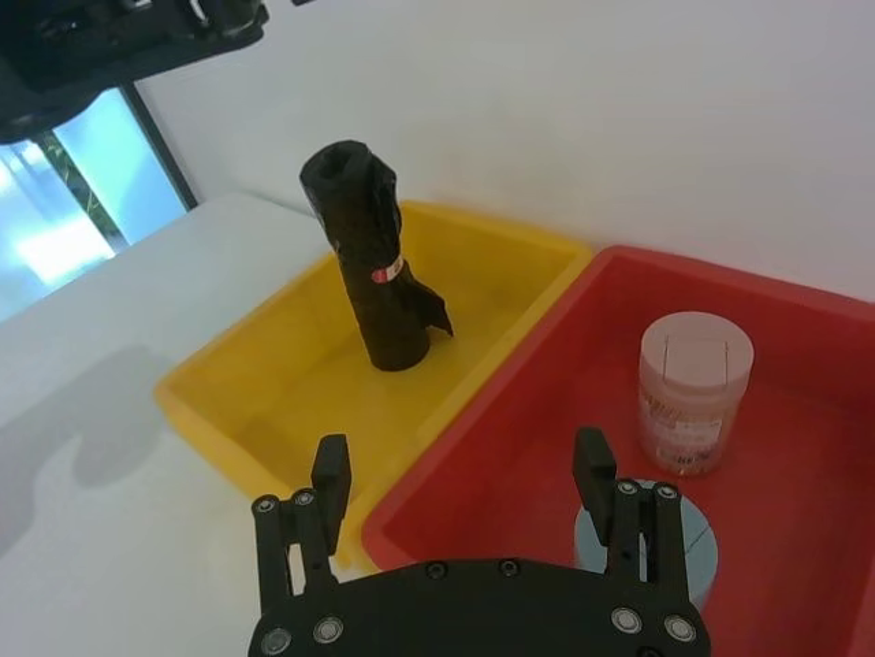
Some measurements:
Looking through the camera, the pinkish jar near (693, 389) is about 9.5 in away.
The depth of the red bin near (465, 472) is 10.8 in.
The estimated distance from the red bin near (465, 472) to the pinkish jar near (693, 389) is 4.5 in.
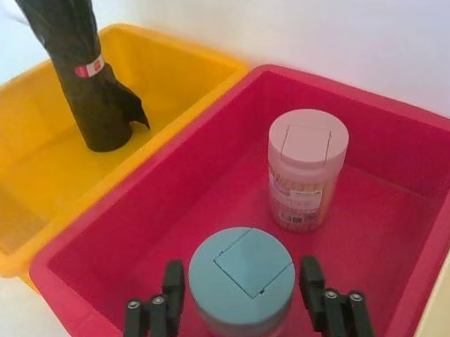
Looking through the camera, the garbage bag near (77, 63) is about 10.4 in away.
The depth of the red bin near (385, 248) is 9.8 in.
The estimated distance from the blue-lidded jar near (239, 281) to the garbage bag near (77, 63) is 8.5 in.
